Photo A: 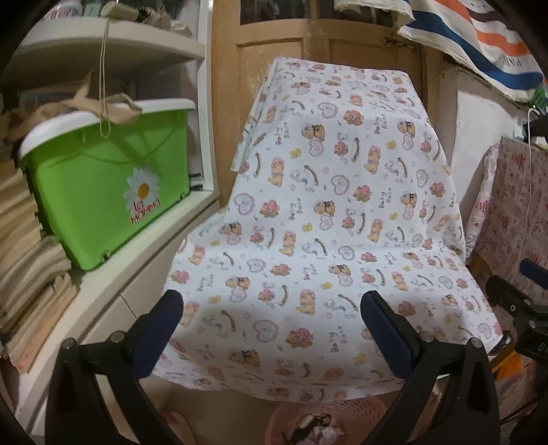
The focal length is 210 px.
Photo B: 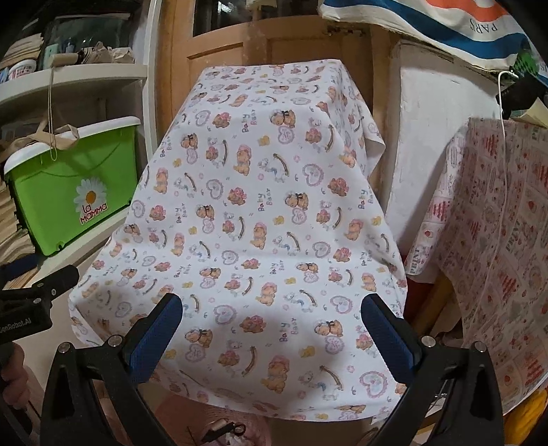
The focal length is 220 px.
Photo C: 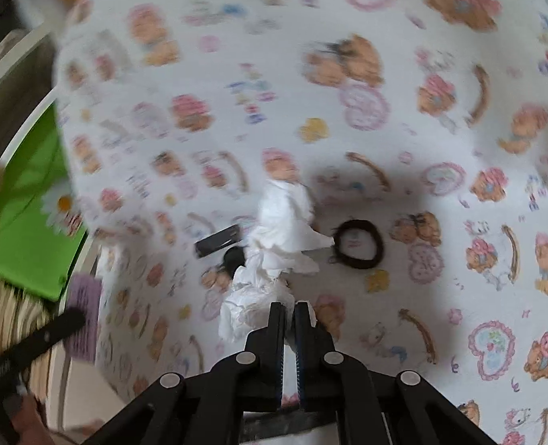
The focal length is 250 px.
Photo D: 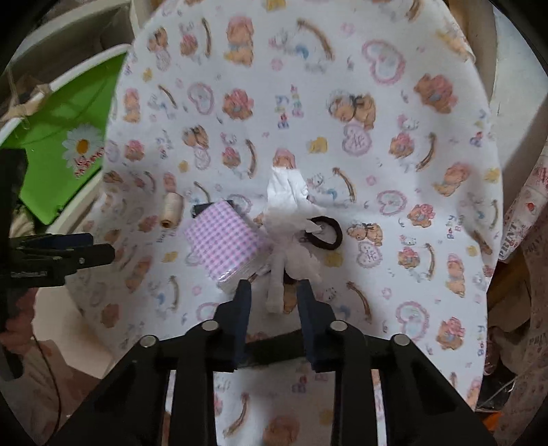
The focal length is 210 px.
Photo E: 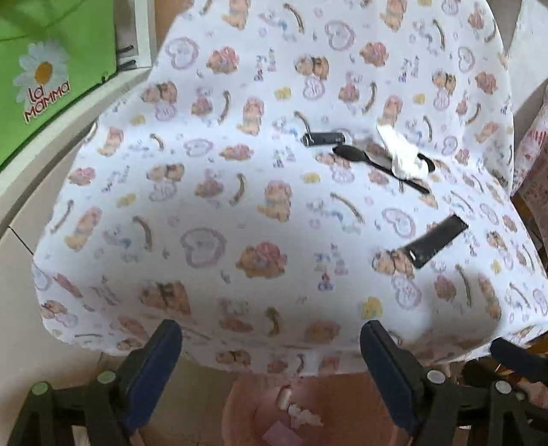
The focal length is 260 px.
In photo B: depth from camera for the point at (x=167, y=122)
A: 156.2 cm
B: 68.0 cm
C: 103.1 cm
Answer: B
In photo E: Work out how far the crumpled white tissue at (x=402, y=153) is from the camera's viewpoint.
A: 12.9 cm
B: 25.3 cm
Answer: B
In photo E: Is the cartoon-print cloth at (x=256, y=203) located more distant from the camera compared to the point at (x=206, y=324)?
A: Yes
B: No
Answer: A
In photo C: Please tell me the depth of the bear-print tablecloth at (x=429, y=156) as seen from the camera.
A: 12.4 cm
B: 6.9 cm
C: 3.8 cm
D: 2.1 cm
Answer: A
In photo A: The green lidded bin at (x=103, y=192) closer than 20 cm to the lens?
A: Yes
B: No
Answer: B
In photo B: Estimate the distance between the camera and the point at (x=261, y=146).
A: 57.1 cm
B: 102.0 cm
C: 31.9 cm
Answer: C
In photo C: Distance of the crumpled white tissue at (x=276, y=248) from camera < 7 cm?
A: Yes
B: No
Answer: B
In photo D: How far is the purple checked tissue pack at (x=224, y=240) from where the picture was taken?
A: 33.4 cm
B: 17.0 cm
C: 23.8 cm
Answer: B
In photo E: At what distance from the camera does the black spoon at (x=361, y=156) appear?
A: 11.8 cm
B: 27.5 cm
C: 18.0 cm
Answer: B
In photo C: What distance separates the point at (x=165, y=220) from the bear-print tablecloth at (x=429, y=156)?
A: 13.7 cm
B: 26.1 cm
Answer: B
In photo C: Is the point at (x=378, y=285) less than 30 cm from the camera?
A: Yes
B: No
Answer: A
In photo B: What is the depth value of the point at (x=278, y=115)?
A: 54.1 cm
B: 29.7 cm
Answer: B
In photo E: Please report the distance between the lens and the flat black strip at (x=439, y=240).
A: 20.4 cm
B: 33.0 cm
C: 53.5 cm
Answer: A
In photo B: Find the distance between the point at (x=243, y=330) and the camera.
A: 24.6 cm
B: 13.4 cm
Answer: A
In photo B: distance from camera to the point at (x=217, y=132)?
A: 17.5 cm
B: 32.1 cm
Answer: B
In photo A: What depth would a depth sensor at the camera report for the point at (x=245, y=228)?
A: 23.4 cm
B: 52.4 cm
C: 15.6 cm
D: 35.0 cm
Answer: D
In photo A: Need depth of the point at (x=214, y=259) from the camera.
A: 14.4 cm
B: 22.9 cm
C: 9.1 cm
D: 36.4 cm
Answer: D
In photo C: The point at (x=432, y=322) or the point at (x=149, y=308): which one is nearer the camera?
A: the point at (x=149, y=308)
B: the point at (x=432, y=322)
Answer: B
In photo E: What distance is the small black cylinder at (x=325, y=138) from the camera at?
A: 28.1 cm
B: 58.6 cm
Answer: A
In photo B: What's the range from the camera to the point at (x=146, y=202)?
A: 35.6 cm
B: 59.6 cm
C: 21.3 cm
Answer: A
